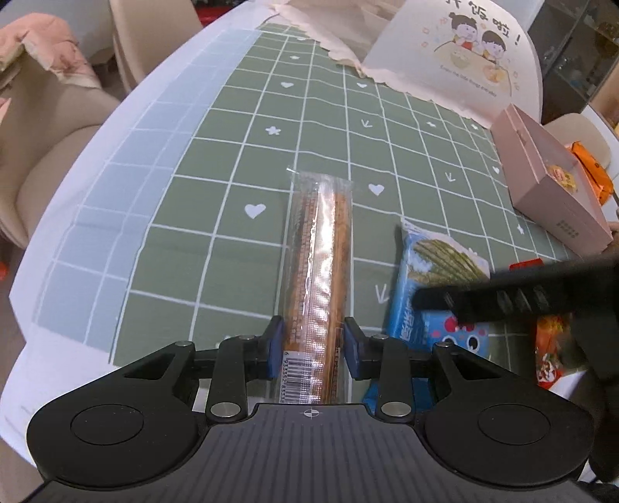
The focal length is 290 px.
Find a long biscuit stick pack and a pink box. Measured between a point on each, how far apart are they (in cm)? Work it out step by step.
Long biscuit stick pack: pixel (319, 229), depth ≈ 16.0 cm
Pink box: pixel (549, 210), depth ≈ 27.2 cm
Difference across the image ≈ 30.3 cm
Depth difference = 27.2 - 16.0 = 11.2 cm
Distance = √(difference across the image² + depth difference²) = √(30.3² + 11.2²) = 32.3 cm
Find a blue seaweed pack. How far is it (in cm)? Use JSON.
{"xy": [433, 259], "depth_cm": 19.8}
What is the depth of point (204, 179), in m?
0.212
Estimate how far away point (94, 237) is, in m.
0.168
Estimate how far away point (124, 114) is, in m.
0.235
